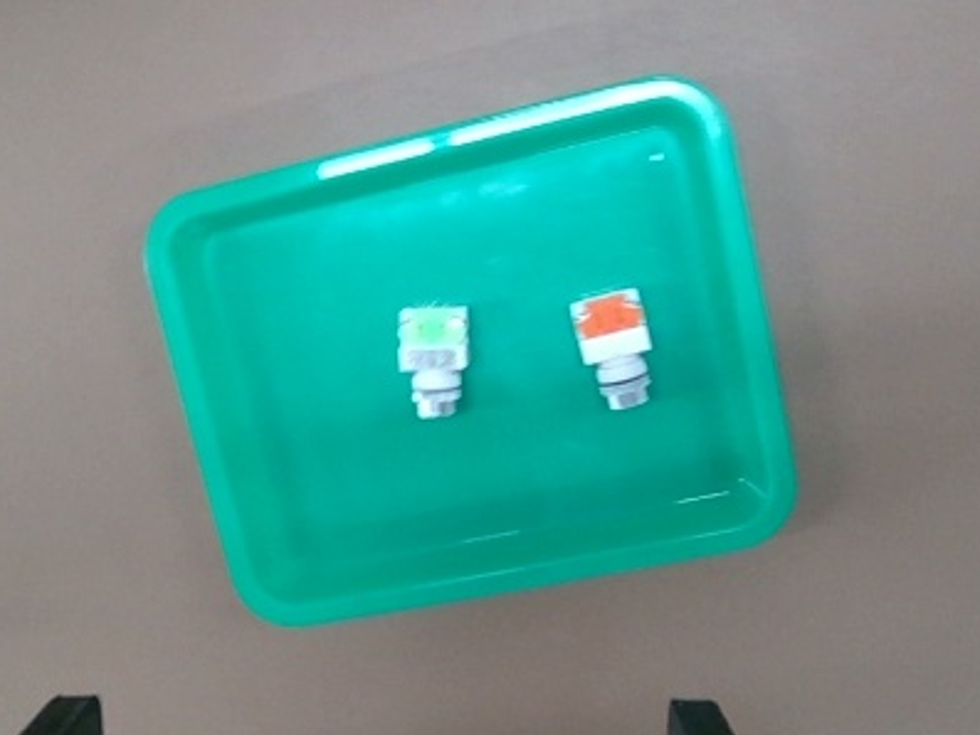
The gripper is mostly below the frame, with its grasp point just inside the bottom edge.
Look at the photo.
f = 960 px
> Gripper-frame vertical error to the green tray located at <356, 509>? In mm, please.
64 millimetres down.
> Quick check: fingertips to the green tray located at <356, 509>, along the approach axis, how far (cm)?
Approx. 41.3 centimetres.
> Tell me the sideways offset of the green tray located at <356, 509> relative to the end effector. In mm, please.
47 millimetres left.
